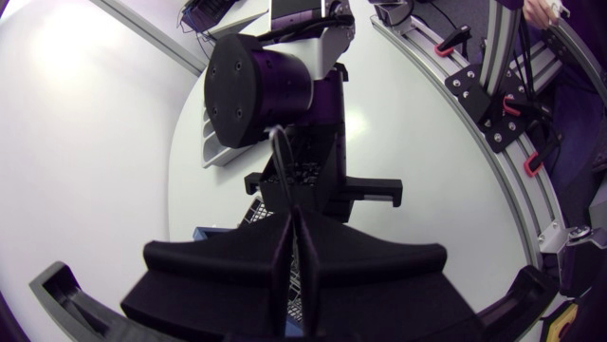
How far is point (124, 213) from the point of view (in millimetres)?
531

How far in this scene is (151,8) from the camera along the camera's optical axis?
40.58 inches

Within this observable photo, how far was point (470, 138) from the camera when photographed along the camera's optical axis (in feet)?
0.92

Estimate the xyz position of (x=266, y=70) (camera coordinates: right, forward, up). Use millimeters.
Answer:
(-15, 110, 45)

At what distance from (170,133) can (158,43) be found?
0.43 meters

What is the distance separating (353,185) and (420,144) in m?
0.23

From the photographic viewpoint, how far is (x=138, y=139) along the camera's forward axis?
0.72 m

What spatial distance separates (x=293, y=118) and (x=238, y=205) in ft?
1.34

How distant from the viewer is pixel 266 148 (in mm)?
516

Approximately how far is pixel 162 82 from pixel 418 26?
1.18 metres

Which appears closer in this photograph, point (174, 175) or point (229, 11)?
point (174, 175)

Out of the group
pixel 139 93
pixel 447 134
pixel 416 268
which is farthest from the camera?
pixel 139 93

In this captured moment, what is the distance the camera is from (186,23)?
1.12m

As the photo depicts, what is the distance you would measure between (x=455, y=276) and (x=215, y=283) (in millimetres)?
363

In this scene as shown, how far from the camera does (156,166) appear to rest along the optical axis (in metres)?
0.75

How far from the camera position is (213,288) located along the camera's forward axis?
0.04m

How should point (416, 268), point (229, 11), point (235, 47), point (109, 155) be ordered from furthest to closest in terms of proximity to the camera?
1. point (229, 11)
2. point (109, 155)
3. point (235, 47)
4. point (416, 268)

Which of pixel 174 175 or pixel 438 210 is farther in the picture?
pixel 174 175

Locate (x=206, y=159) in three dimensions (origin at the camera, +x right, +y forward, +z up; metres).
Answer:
(-0.241, 0.553, -0.012)

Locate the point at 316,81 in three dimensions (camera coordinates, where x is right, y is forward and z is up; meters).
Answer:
(0.017, 0.160, 0.057)

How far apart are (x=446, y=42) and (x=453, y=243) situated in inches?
14.15

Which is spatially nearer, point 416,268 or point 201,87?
point 416,268

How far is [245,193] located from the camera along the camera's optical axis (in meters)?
0.50
